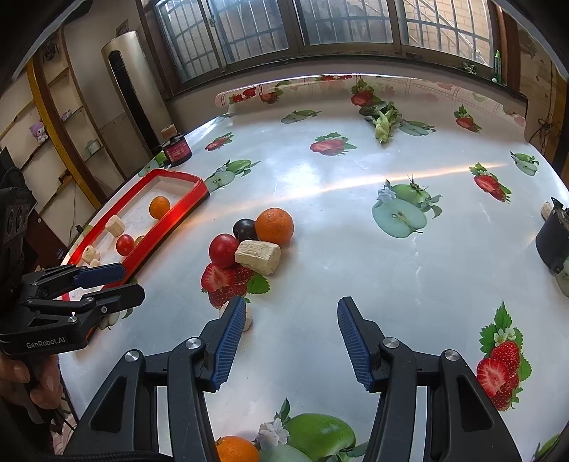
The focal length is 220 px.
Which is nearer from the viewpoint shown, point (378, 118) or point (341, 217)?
point (341, 217)

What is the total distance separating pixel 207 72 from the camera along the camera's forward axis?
1.329 meters

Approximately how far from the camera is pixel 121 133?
1.434 meters

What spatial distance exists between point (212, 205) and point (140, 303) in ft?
0.583

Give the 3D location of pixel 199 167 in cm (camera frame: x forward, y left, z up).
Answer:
(38.2, 17.6, 15.0)

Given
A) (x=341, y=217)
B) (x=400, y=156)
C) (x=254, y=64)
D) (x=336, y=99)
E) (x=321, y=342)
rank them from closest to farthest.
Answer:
(x=321, y=342) < (x=341, y=217) < (x=400, y=156) < (x=336, y=99) < (x=254, y=64)

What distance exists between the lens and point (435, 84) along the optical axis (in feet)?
1.054

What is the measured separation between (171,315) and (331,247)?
6.72 inches

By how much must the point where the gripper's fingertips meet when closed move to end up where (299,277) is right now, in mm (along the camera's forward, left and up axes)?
(59, -7, 8)

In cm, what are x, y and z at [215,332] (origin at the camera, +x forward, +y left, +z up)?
(8.5, 3.2, -3.8)

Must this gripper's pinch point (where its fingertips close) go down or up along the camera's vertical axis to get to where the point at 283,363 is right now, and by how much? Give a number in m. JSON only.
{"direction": "down", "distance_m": 0.051}

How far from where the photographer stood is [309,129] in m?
0.390

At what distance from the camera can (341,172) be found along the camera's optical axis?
0.271 meters

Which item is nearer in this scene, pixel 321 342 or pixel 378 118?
pixel 321 342

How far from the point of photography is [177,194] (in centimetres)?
32.8

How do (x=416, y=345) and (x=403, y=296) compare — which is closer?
(x=416, y=345)

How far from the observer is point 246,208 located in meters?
0.263

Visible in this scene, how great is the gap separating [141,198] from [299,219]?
345mm

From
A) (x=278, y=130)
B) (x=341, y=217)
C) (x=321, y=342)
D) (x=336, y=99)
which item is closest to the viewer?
(x=321, y=342)

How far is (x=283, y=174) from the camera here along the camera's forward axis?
294 millimetres

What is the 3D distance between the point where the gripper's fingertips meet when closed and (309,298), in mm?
48

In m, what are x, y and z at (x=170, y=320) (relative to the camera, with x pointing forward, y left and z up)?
(0.183, 0.118, -0.074)

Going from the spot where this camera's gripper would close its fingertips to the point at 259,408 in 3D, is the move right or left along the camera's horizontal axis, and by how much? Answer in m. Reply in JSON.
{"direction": "left", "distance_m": 0.023}

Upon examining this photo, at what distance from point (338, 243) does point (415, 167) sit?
177 millimetres

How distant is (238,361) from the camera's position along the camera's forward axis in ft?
0.491

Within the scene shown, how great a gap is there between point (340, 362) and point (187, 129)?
90.49 inches

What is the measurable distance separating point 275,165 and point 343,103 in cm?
30.8
